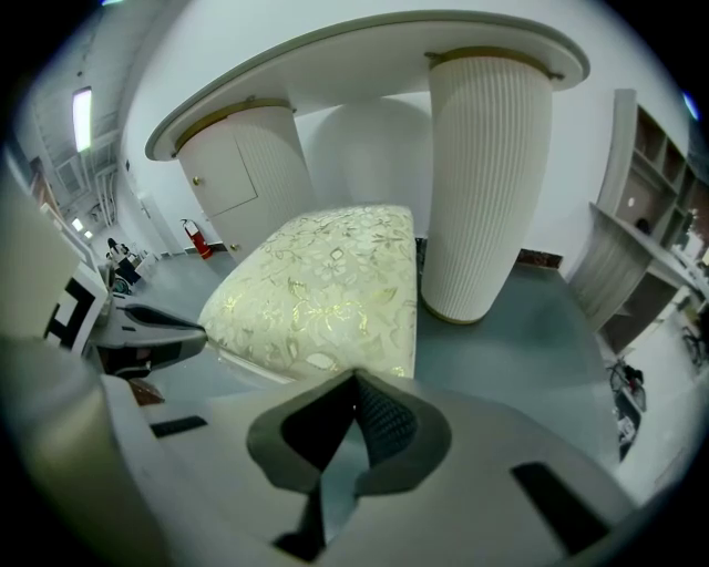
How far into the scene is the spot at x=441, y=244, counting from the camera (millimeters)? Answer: Estimated at 437 millimeters.
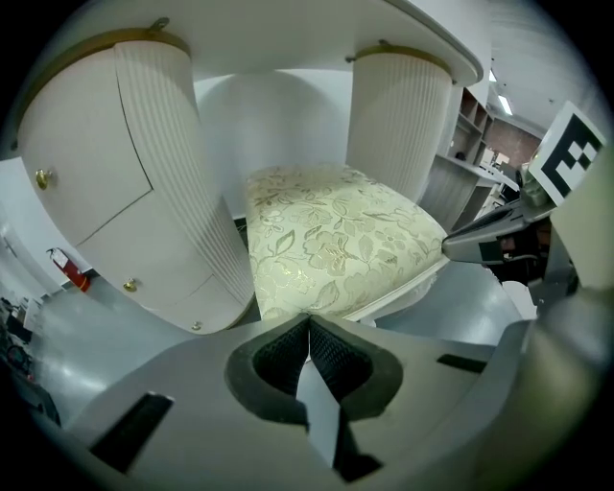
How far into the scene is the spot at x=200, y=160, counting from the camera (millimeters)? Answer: Estimated at 220 millimeters.
